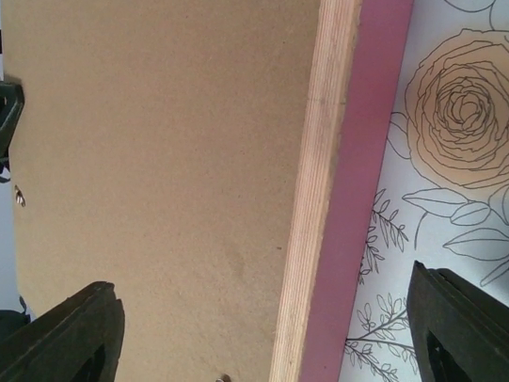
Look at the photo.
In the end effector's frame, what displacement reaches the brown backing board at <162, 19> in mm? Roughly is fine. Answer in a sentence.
In gripper coordinates, the offset from the fingertips to the brown backing board at <162, 19> is 47 mm left, 51 mm up and 113 mm forward.
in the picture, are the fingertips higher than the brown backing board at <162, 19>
No.
